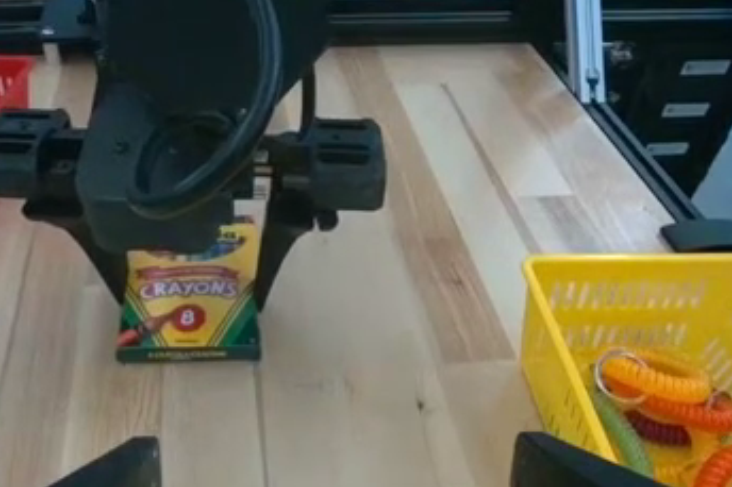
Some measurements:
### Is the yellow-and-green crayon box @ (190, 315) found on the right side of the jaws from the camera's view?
No.

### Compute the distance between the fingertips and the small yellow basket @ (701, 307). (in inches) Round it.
Approx. 12 inches.

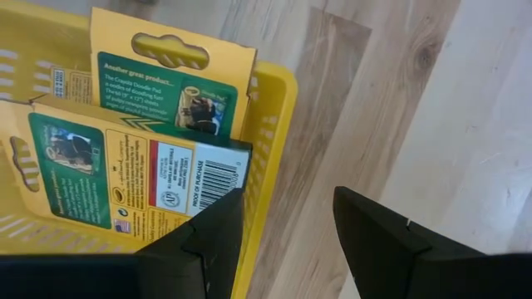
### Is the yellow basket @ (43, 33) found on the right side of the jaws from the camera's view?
No.

